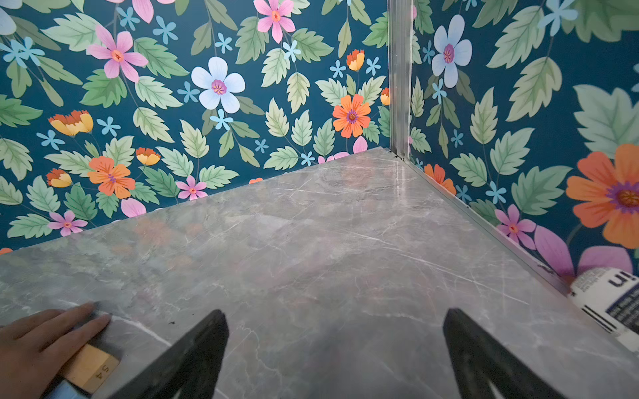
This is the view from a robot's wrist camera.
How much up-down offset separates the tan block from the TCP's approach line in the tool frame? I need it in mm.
Down by 141 mm
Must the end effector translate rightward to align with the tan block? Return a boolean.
False
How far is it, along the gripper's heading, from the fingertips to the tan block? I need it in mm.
Roughly 57 mm
